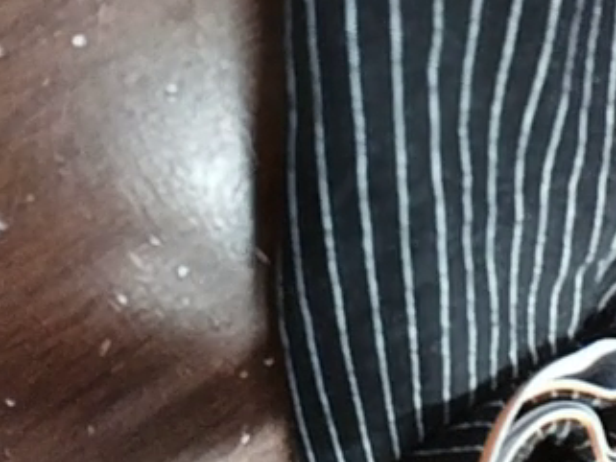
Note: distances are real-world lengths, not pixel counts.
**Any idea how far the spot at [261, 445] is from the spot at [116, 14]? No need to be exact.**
Just about 3 inches.

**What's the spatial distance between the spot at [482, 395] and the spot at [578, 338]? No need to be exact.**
I'd say 1 inch.

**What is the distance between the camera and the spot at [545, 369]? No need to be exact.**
Estimated at 5 inches.

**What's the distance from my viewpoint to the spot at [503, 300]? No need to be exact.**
Maybe 4 inches.

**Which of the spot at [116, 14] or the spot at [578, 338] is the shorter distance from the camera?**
The spot at [116, 14] is the nearer one.

